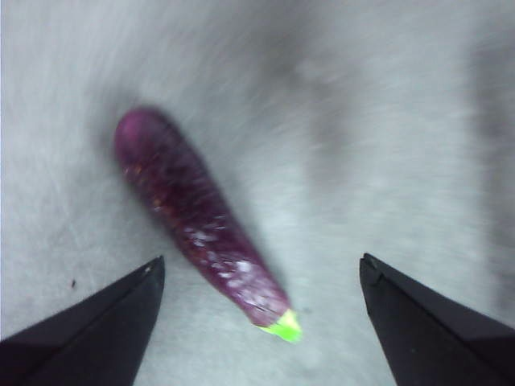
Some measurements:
Q1. Please estimate the real-world length of the eggplant, taking its longest visible dimension. Give it in mm. Return JSON.
A1. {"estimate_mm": 178}

Q2. how wide would u say the eggplant is
Give it in mm. Return JSON.
A2. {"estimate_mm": 39}

Q3. What's the range from the camera to the eggplant (mm)? Return JSON.
A3. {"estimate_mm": 211}

